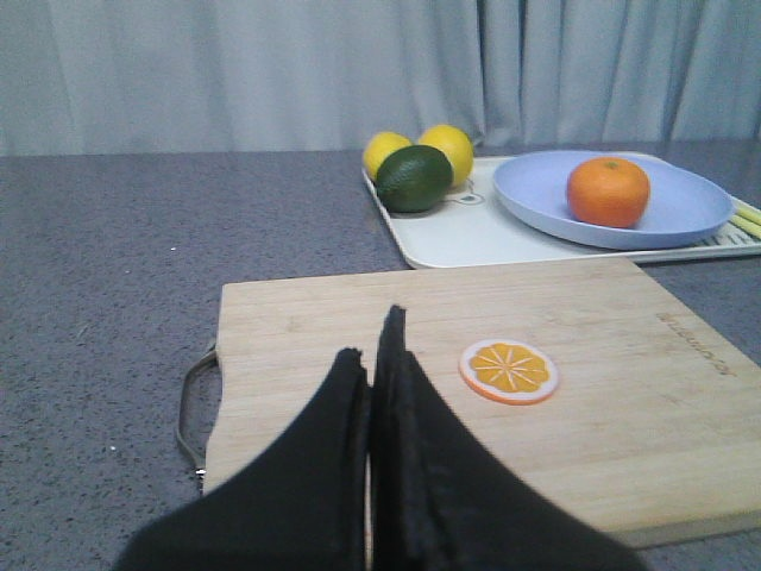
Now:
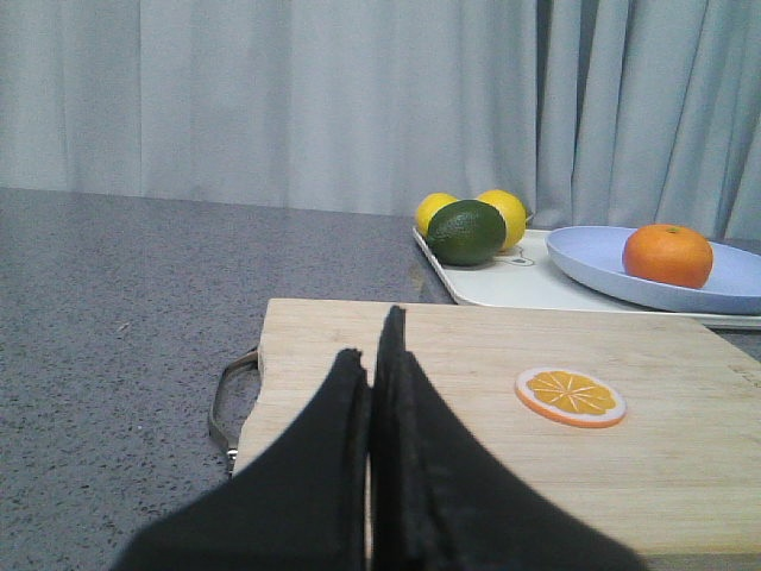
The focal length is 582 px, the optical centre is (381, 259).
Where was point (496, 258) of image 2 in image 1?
[446, 198]
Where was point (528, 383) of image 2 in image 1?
[470, 361]
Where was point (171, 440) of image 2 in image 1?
[144, 458]
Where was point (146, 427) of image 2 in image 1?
[119, 447]
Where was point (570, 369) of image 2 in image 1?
[510, 338]
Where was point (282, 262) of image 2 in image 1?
[233, 225]
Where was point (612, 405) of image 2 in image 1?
[546, 377]
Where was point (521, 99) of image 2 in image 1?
[465, 17]
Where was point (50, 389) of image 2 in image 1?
[21, 414]
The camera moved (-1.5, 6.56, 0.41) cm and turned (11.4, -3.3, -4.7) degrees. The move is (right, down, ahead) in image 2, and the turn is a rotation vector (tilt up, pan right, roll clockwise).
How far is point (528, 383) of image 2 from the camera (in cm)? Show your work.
Match in image 1: (470, 361)
Lens distortion: small
Corrected for the turn = (470, 361) rotated by (-11.4, 3.3, 4.7) degrees = (497, 497)
Parallax in y = 497 - 383 = 114 px
Pixels from centre = 497 - 259 = 238 px
Depth = (focal length · move down - pixels from centre · move ahead) / parallax = (582 · 6.56 - 238 · 0.41) / 114 = (3817.92 - 97.58) / 114 = 3720.34 / 114 = 32.6 cm
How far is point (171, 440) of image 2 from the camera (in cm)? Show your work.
Match in image 1: (144, 458)
Lens distortion: small
Corrected for the turn = (144, 458) rotated by (-11.4, 3.3, 4.7) degrees = (142, 571)
Parallax in y = 571 - 440 = 131 px
Pixels from centre = 571 - 259 = 312 px
Depth = (focal length · move down - pixels from centre · move ahead) / parallax = (582 · 6.56 - 312 · 0.41) / 131 = (3817.92 - 127.92) / 131 = 3690 / 131 = 28.2 cm
